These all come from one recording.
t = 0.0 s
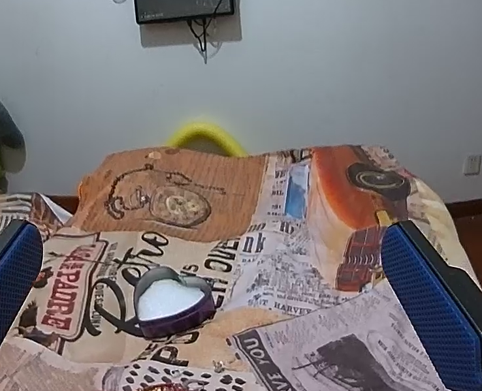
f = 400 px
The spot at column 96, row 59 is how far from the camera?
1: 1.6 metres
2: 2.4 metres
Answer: 1
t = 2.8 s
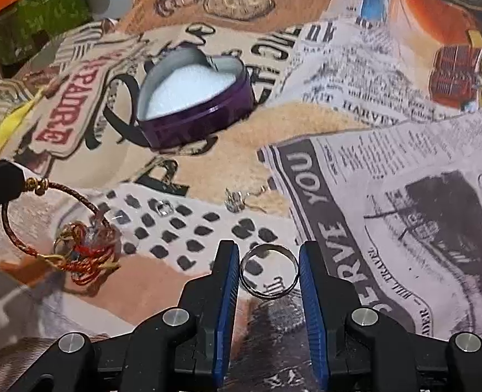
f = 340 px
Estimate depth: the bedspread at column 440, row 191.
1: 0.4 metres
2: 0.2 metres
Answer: 2
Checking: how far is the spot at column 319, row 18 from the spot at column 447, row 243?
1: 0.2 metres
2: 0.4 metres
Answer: 2
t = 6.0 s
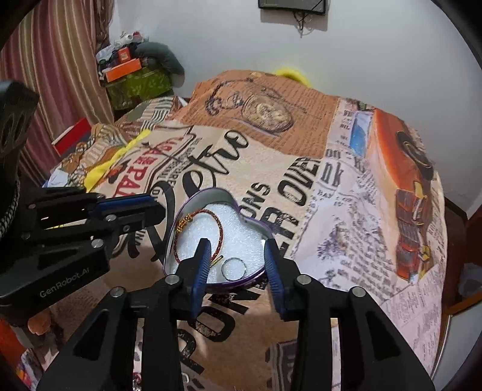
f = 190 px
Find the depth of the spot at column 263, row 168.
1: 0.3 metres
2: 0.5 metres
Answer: 1
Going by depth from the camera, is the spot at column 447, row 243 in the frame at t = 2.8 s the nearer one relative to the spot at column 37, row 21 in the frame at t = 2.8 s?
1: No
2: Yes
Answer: 2
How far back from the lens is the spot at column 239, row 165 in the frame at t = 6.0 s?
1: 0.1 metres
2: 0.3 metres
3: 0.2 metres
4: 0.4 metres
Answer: 2
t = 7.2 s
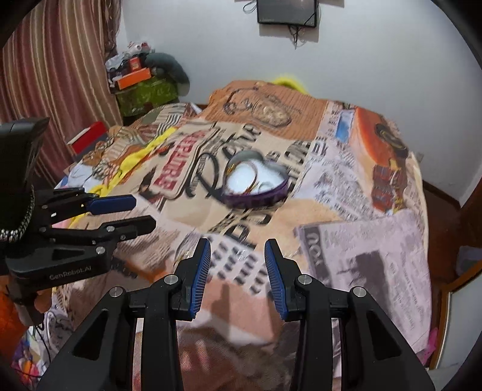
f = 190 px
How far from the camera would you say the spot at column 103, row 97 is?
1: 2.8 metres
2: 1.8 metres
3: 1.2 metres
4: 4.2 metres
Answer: 3
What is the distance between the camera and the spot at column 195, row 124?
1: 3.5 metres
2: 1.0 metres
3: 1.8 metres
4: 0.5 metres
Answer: 4
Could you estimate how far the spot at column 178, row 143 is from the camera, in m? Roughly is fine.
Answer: 0.4 metres.
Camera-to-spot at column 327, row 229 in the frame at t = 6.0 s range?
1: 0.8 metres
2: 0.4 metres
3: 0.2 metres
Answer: 3
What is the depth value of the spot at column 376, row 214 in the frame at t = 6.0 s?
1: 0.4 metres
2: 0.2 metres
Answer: 2
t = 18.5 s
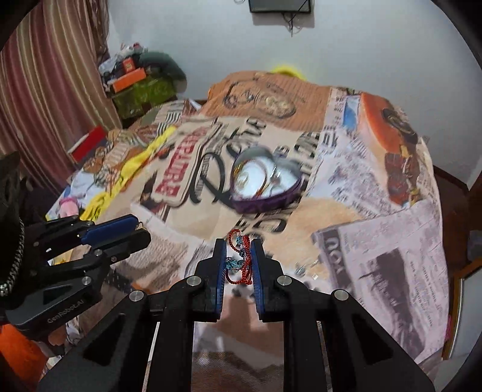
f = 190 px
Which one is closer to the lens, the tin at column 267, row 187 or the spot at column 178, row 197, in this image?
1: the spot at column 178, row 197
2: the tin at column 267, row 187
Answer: 2
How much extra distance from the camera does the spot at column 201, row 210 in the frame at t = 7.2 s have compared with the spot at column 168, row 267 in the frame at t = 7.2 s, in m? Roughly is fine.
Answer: 0.1 metres.
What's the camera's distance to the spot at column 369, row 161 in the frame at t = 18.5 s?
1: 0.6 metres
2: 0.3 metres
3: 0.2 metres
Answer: 2
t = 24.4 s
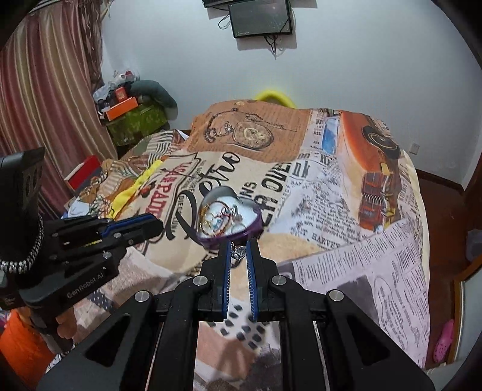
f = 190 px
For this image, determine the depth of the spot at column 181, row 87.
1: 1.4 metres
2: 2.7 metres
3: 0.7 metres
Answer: 1
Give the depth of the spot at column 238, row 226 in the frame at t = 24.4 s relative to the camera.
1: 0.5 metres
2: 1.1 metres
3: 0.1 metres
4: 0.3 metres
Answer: 4
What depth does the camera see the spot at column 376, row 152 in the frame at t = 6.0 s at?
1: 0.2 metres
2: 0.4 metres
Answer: 2
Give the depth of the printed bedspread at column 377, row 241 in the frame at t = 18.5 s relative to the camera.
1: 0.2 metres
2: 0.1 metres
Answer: 1
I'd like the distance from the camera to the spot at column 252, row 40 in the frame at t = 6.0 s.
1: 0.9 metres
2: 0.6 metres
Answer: 1
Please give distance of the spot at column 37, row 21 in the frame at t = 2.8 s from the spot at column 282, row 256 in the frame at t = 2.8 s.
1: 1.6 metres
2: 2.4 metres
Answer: 1
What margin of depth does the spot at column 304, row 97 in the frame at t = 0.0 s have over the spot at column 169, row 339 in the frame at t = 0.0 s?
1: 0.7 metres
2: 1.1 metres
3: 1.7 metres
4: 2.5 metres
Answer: 2
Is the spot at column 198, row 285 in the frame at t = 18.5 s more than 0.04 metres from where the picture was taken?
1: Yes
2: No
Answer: 1
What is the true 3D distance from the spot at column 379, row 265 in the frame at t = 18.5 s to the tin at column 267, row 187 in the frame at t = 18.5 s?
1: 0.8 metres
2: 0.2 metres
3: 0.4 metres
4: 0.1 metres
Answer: 2
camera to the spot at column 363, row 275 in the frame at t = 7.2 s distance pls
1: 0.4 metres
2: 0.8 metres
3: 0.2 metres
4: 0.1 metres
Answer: 3
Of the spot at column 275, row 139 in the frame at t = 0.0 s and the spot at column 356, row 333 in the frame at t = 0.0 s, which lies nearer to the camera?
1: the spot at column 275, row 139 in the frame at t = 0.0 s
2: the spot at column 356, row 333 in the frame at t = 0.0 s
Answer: 2
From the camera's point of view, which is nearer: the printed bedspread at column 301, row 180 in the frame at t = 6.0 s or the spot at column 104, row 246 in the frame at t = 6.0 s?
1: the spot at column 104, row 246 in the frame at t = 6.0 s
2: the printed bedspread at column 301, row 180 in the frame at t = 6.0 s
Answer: 1
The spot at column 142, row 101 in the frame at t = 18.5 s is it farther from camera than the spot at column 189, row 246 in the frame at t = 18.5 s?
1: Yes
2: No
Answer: 1
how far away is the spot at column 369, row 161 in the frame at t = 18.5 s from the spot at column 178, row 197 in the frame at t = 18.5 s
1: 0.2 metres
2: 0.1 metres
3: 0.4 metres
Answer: 3
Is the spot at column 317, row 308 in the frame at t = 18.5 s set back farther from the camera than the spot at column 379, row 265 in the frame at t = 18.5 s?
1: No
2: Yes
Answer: 1
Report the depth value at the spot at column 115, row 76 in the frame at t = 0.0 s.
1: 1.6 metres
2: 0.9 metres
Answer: 1
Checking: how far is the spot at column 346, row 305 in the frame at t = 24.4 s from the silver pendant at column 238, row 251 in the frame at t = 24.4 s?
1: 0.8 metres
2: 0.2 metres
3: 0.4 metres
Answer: 2
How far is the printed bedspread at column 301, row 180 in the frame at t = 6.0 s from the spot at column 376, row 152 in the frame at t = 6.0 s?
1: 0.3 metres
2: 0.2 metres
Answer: 1
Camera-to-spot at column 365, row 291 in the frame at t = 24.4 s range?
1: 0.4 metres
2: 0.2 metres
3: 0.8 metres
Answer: 2
